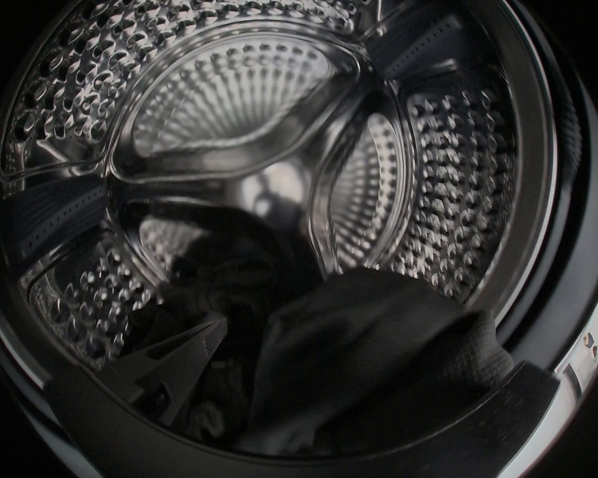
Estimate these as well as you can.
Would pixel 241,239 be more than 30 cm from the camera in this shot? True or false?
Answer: False
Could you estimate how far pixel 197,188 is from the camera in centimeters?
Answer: 16.9 cm
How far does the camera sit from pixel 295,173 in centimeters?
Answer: 17.9 cm
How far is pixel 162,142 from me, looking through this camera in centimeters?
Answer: 14.1 cm
